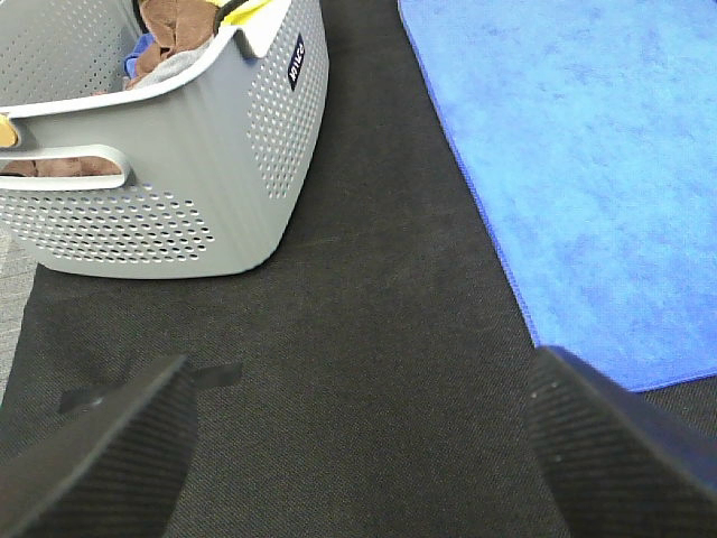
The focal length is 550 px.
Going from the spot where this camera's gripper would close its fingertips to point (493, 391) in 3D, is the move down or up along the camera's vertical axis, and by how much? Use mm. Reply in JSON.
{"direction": "down", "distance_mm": 65}

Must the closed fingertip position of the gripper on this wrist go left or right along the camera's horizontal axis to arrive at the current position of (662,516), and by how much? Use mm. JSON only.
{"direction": "right", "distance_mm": 40}

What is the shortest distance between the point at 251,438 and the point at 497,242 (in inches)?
9.29

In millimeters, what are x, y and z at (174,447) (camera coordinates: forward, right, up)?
(107, -35, -39)

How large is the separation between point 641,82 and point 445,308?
12.64 inches

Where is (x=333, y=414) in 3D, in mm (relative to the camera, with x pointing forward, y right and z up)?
(370, -15, -113)

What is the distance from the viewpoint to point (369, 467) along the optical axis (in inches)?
13.58

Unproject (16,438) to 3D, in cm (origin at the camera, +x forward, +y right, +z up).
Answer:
(39.0, -23.8, -13.6)

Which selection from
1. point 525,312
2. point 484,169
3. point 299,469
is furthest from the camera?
point 484,169

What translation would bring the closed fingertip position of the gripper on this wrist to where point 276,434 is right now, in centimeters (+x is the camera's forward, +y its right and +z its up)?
(24.6, -5.3, -9.4)

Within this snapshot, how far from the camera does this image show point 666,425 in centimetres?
8.5

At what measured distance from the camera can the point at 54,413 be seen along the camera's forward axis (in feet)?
1.308

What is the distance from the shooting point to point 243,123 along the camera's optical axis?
0.381 metres

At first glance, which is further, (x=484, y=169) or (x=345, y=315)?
(x=484, y=169)

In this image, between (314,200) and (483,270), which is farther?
(314,200)

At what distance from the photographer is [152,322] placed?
1.439ft

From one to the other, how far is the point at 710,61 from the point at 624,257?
0.888 feet

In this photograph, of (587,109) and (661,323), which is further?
(587,109)

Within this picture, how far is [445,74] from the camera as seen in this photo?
0.593m

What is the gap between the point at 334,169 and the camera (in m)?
0.522

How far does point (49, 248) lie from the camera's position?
0.445 m

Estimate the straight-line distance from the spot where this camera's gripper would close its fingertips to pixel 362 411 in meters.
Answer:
0.260

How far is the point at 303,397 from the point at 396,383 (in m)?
0.065

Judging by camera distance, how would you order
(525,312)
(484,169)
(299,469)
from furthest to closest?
(484,169), (525,312), (299,469)

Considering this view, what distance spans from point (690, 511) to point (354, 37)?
65.9 cm

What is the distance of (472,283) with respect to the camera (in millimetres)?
421

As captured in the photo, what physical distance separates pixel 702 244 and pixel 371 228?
251mm
